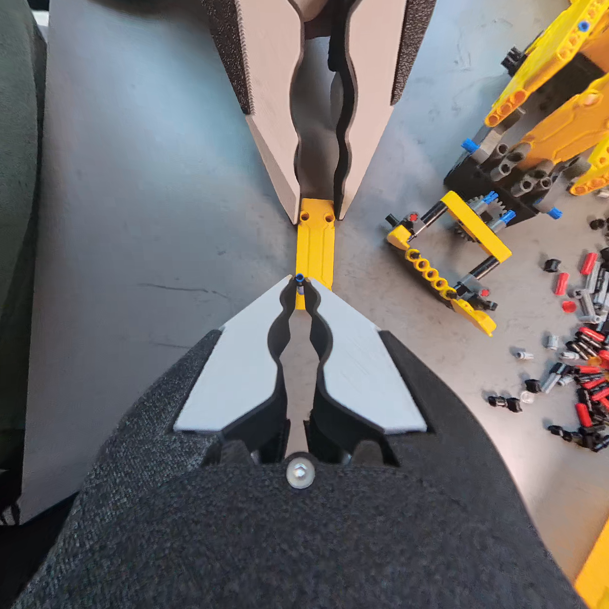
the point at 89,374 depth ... 16.2 cm
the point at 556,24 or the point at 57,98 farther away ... the point at 57,98
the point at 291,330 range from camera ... 17.4 cm
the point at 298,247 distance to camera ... 16.7 cm
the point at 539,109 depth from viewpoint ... 17.1 cm
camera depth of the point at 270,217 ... 17.5 cm
